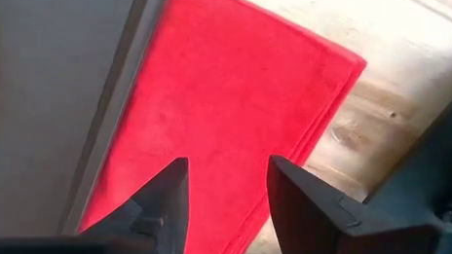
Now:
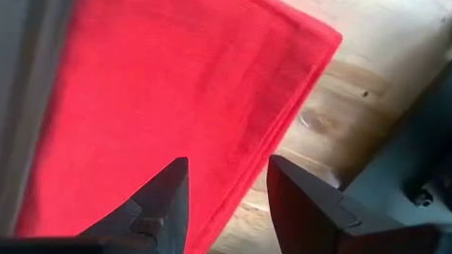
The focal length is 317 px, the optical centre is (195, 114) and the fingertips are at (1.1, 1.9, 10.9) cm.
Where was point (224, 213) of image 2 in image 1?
[256, 219]
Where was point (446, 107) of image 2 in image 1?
out of view
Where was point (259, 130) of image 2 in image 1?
[291, 140]
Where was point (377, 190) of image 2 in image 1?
[400, 203]
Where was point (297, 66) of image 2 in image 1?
[325, 84]
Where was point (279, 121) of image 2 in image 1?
[308, 131]
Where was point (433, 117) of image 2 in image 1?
out of view
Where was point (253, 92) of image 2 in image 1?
[287, 105]
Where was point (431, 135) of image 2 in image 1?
out of view
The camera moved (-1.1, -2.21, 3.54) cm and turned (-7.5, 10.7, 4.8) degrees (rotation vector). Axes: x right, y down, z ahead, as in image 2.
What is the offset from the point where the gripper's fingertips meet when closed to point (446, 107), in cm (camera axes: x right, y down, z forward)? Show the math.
In image 1: out of view, so can't triangulate
Depth ≈ 14.4 cm
Right of the camera = (x − centre x) × depth / focal length = (446 − 195) × 14.4 / 317 = 11.4 cm
Down from the camera = (y − centre y) × depth / focal length = (107 − 114) × 14.4 / 317 = -0.3 cm
From the fingertips = (right, down, depth) − fingertips = (11.4, -0.3, 14.4) − (1.1, 1.9, 10.9) = (10.3, -2.2, 3.5) cm
Between the fingers? no
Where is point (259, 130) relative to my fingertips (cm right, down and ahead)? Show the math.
In image 1: (291, 140)
Lens distortion: small
Without the rotation = (291, 140) rotated by (7.5, -10.7, -4.8) degrees = (229, 93)
Shift in y = 93 − 130 = -37 px
Pixels from centre = 93 − 114 = -21 px
Depth = (focal length × move down − pixels from centre × move ahead) / shift = (317 × (-2.21) − (-21) × 3.54) / (-37) = (-700.57 − (-74.34)) / (-37) = -626.23 / (-37) = 16.9 cm
Right of the camera = (x − centre x) × depth / focal length = (259 − 195) × 16.9 / 317 = 3.4 cm
Down from the camera = (y − centre y) × depth / focal length = (130 − 114) × 16.9 / 317 = 0.9 cm
From the fingertips = (right, down, depth) − fingertips = (3.4, 0.9, 16.9) − (1.1, 1.9, 10.9) = (2.3, -1.0, 6.0) cm
Between the fingers? no
